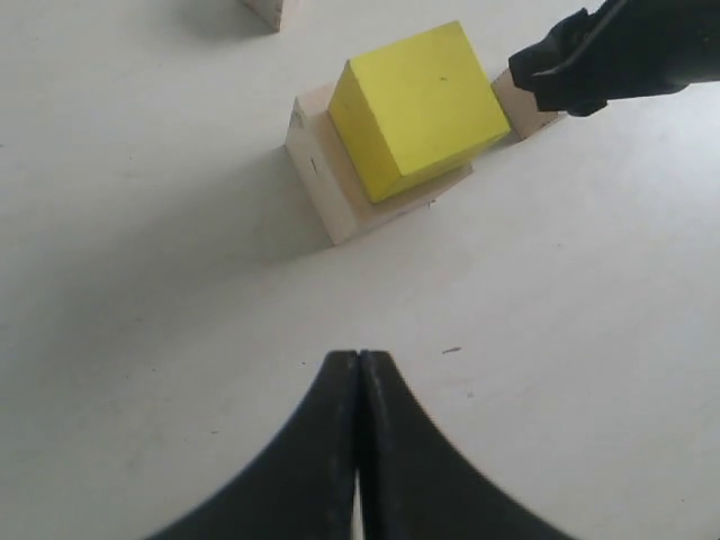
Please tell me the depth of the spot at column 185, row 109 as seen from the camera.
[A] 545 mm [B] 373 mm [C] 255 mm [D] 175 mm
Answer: [B] 373 mm
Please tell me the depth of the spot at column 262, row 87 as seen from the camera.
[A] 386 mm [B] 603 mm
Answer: [A] 386 mm
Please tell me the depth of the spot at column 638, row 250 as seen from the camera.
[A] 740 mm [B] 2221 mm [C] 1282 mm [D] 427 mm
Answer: [D] 427 mm
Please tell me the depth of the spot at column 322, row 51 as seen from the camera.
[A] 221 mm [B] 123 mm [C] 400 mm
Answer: [C] 400 mm
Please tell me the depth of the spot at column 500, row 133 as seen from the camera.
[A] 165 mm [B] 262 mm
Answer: [B] 262 mm
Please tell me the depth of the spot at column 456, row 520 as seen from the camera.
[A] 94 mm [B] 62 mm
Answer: [B] 62 mm
